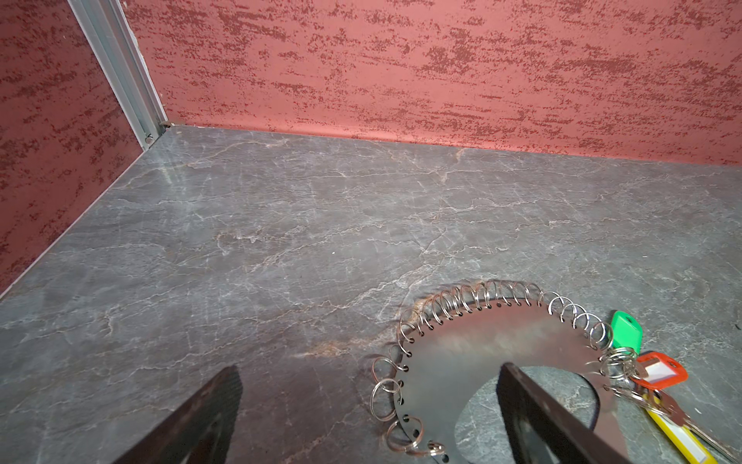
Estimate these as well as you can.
To reach the flat metal crescent plate seen at (x=481, y=345), the hand has to go right.
The along-axis distance from the fingertips to the flat metal crescent plate seen at (x=481, y=345) works out to 8.2 cm.
